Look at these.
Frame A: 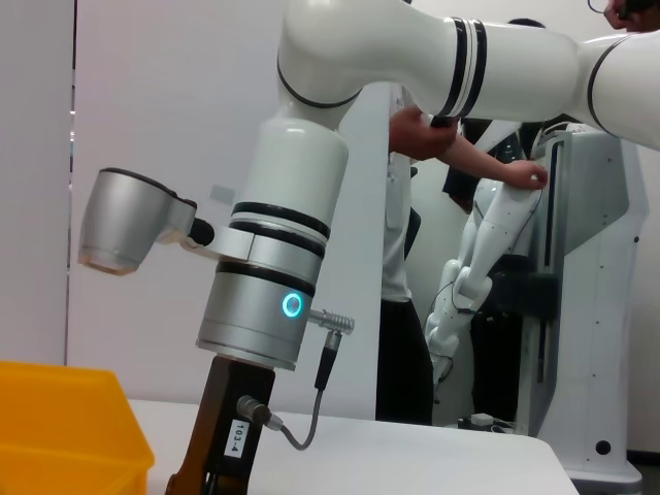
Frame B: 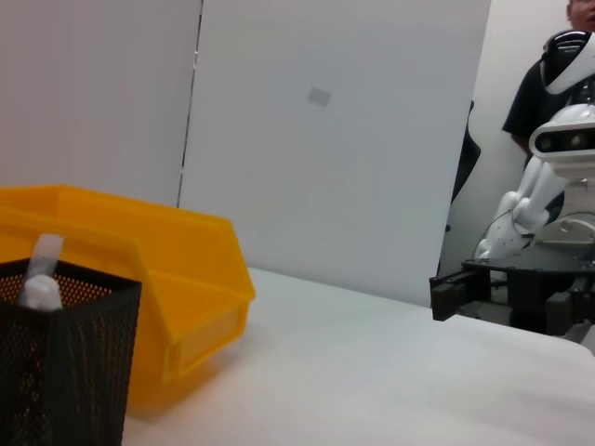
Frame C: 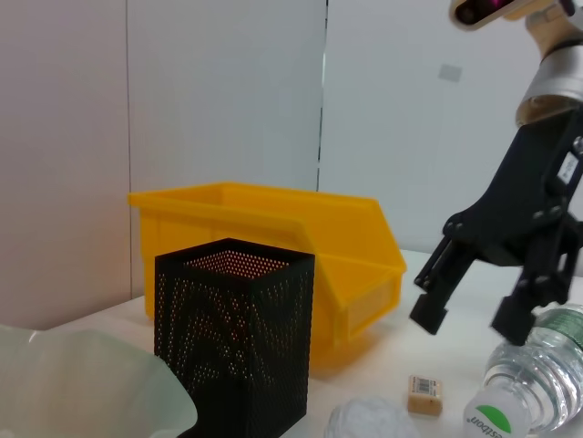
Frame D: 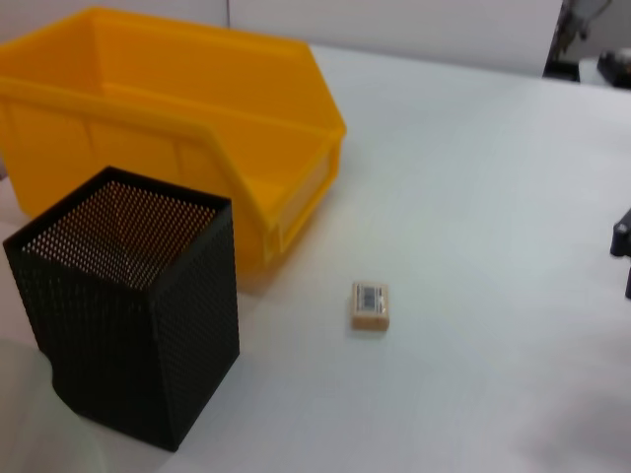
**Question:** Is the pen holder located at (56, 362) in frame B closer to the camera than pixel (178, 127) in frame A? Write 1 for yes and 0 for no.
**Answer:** 1

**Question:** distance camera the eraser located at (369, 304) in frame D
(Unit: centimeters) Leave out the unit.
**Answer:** 37.1

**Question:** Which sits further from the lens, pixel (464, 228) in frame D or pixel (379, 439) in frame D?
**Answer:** pixel (464, 228) in frame D

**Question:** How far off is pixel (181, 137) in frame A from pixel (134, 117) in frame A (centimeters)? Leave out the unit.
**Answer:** 6.7

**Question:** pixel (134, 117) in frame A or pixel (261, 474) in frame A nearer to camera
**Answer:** pixel (261, 474) in frame A

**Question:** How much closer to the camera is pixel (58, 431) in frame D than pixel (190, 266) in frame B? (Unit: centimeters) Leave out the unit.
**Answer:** 25.1

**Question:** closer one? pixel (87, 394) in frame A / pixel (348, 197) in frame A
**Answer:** pixel (87, 394) in frame A

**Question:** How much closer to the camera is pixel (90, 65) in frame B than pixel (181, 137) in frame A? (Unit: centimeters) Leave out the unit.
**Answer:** 14.7

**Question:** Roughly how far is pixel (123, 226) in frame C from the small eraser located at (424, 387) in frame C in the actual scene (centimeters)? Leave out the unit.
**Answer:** 33.8

